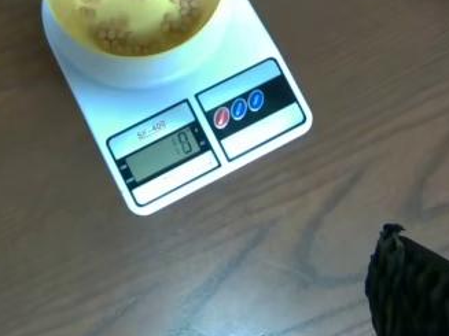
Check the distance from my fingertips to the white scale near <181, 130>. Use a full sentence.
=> Measured at the fingertips, my distance to the white scale near <181, 130> is 0.232 meters.
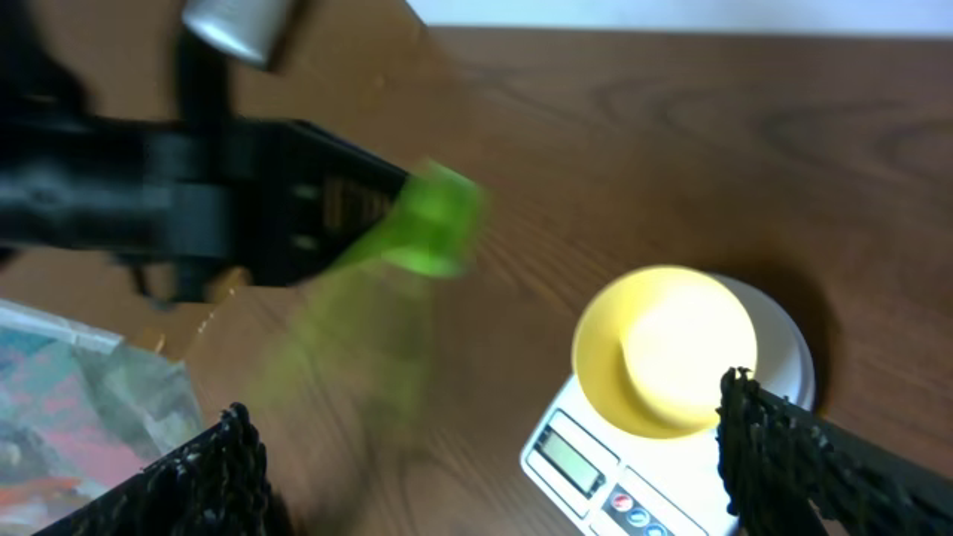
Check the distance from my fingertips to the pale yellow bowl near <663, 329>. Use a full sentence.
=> Measured at the fingertips, my distance to the pale yellow bowl near <663, 329> is 0.304 meters.
